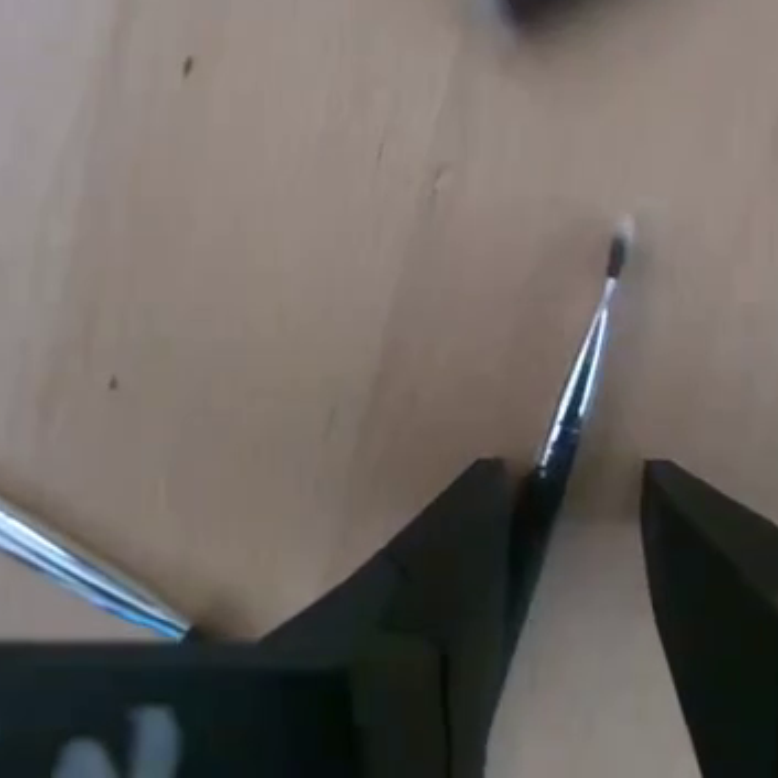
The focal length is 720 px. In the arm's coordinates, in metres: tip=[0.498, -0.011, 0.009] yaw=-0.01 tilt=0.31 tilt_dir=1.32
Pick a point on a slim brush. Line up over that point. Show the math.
Slim brush: pixel (571, 404)
Spot straight below the gripper: (565, 501)
Offset right in the image ≈ 0.000 m
Offset up in the image ≈ 0.015 m
Image right, in the arm's axes = (cos(yaw), sin(yaw)) = (cos(-0.01), sin(-0.01)) = (1.000, -0.010)
Image up, in the arm's axes = (-sin(yaw), cos(yaw)) = (0.010, 1.000)
Move = offset right * image right + offset up * image up = 0.000 * (1.000, -0.010) + 0.015 * (0.010, 1.000) = (0.000, 0.015) m
Goal = tip + move = (0.498, -0.011) + (0.000, 0.015) = (0.498, 0.004) m
Length of the move = sqrt(0.000^2 + 0.015^2) = 0.015 m
Already lined up (within 0.02 m)? 0.015 < 0.02, so yes
